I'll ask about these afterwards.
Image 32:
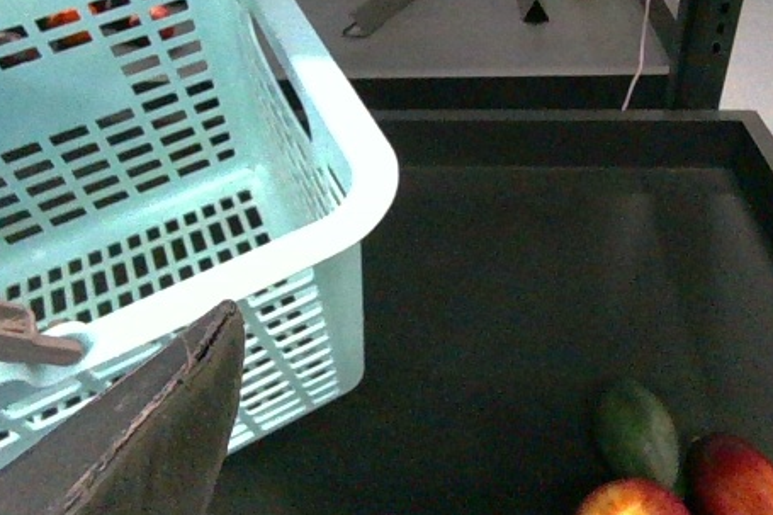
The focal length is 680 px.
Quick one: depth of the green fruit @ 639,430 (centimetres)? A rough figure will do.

It's roughly 49 cm from the lens.

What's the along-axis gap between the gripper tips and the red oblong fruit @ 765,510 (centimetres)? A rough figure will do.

19 cm ahead.

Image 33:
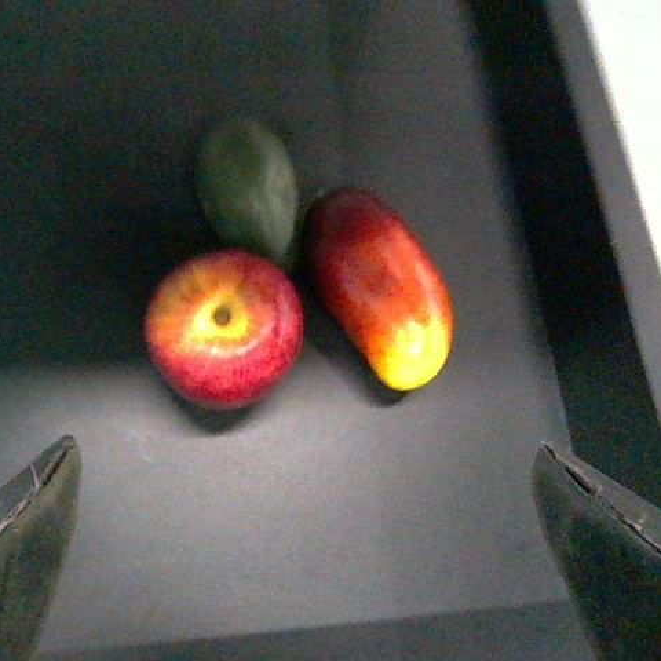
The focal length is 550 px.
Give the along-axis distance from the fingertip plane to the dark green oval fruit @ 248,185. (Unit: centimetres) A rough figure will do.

About 23 cm, forward only.

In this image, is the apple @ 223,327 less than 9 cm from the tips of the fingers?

No.

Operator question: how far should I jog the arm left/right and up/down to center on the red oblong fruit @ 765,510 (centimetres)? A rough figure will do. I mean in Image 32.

Needs 18 cm to the right and 33 cm down to point at the red oblong fruit @ 765,510.

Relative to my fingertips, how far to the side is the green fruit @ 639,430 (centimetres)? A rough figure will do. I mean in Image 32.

Roughly 12 cm to the right.

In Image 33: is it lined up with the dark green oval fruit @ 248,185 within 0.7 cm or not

No.

